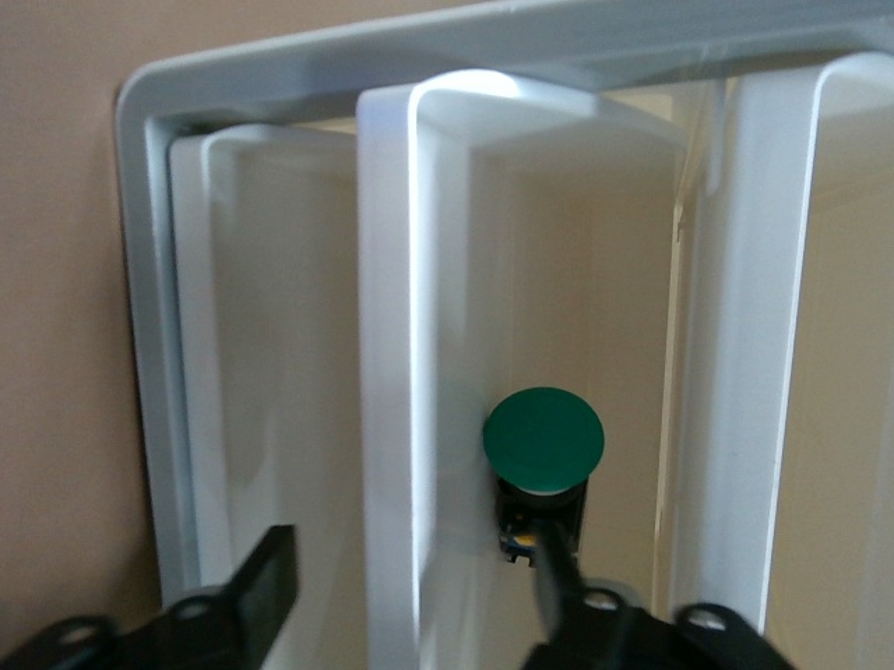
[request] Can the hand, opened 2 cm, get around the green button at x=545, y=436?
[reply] no
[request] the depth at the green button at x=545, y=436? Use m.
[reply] 0.173 m
